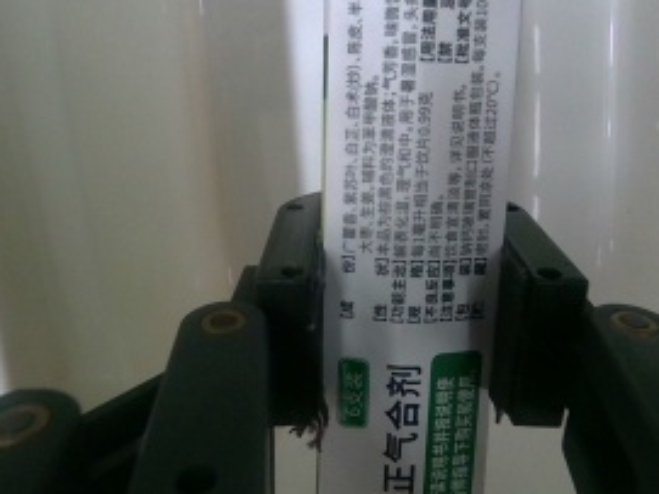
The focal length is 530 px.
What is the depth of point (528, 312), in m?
0.077
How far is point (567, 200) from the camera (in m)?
0.210
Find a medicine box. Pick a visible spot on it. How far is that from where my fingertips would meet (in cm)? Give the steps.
Where the fingertips would meet: at (386, 244), depth ≈ 11.2 cm
Medicine box: at (419, 105), depth ≈ 7.7 cm
Ahead = object depth - fingertip depth = 7.7 - 11.2 = -3.5 cm
Right of the fingertips ≈ 0.2 cm
Down from the fingertips ≈ -2.2 cm
Straight-line distance = √(ahead² + right² + down²) = √((-3.5)² + 0.2² + (-2.2)²) = 4.1 cm
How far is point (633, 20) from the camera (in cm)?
19.8
